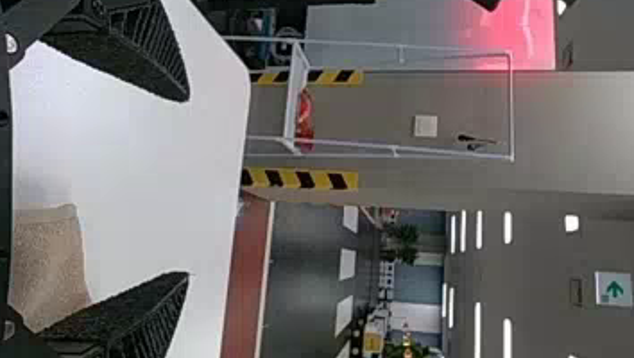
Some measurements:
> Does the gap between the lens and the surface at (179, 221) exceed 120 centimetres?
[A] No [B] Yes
A
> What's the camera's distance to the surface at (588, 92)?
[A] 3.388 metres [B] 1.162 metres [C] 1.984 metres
C
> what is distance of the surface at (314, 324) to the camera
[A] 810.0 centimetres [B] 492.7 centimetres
B
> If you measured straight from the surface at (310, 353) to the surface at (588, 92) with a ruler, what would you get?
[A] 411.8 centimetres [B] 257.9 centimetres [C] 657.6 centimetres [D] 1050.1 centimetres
A
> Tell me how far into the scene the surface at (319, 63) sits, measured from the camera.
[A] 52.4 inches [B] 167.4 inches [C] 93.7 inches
C
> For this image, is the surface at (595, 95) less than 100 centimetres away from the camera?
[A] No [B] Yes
A
